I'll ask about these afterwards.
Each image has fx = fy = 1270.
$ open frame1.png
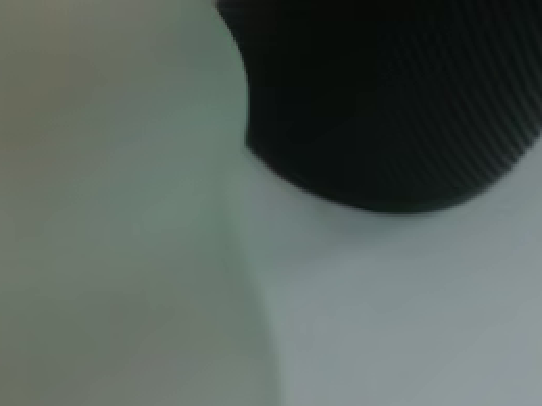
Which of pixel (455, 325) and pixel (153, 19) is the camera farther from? pixel (455, 325)
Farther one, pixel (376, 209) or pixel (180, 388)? pixel (376, 209)
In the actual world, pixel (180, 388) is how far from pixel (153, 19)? 6.7 cm
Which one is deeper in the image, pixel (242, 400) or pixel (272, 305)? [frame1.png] pixel (272, 305)
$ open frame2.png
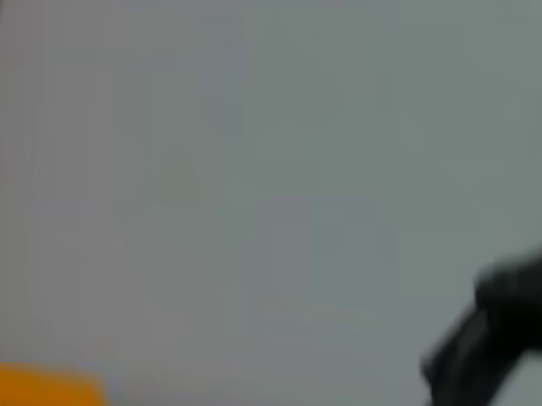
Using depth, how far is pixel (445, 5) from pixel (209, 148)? 17.8 cm
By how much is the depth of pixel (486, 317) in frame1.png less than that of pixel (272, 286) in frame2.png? 55.3 cm
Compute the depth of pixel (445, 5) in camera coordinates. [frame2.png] 78.2 cm
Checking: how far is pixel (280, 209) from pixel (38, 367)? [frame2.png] 19.8 cm
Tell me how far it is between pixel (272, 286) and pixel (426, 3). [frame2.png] 20.8 cm
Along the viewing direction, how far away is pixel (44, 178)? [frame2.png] 86.0 cm
